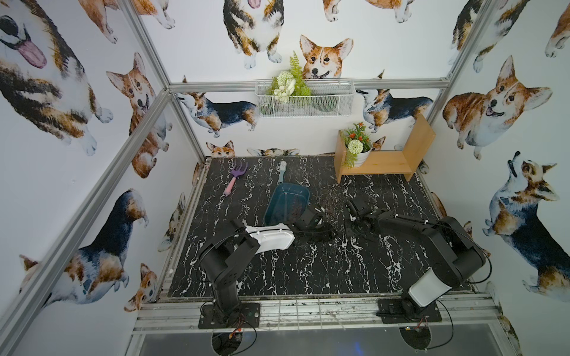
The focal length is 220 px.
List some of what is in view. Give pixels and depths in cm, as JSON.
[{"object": "purple pink toy fork", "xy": [237, 171], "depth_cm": 117.7}, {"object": "potted flower white pot", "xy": [358, 144], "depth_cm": 95.4}, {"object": "white green artificial flowers", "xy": [285, 83], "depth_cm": 81.3}, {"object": "wooden corner shelf", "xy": [405, 162], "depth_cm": 112.1}]
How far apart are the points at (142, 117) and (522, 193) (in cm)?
127.1
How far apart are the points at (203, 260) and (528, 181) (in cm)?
92.1
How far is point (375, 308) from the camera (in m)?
0.772
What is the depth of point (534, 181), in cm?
64.0
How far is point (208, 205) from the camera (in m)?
1.038
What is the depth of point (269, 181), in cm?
113.4
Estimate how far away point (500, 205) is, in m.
0.747
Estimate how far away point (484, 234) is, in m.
0.815
